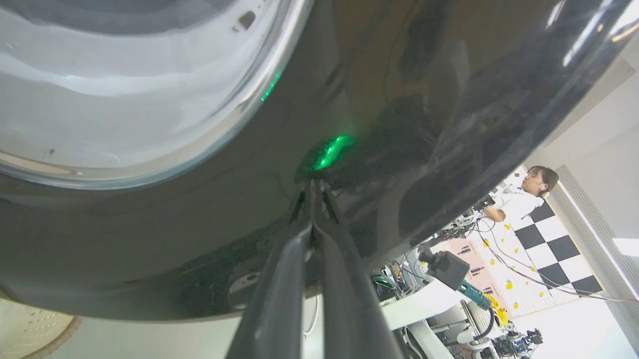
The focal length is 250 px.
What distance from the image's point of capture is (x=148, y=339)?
46.5 centimetres
